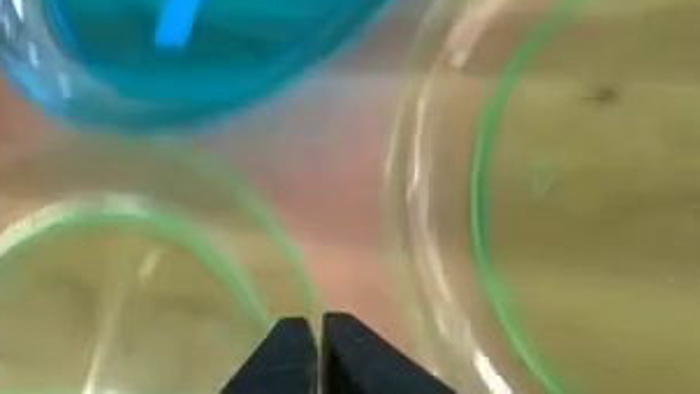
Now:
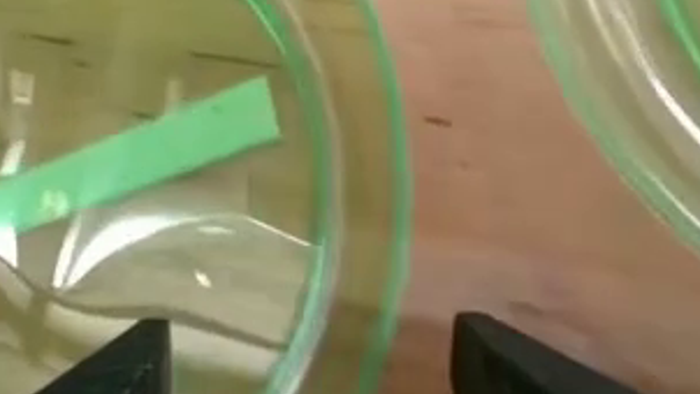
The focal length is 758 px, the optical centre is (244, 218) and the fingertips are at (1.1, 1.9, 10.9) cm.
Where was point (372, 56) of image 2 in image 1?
[297, 311]
